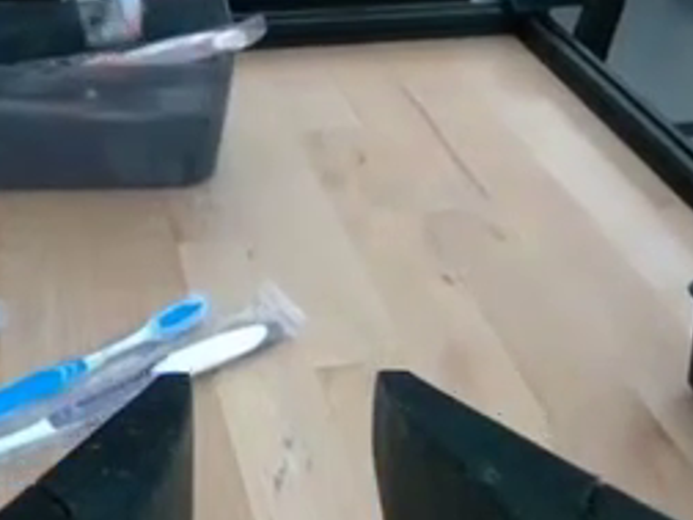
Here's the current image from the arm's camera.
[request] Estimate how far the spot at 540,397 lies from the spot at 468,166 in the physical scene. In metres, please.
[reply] About 0.186 m.
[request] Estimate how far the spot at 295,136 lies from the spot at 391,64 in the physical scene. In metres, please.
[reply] About 0.127 m.
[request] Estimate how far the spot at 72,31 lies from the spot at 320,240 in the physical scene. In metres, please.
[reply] About 0.210 m.
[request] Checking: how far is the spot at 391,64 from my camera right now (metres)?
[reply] About 0.651 m.
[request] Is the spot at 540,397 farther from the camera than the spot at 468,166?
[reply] No.
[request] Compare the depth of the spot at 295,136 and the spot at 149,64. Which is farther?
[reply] The spot at 295,136.
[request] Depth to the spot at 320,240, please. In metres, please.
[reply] About 0.483 m.
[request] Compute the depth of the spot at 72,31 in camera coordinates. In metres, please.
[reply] About 0.532 m.
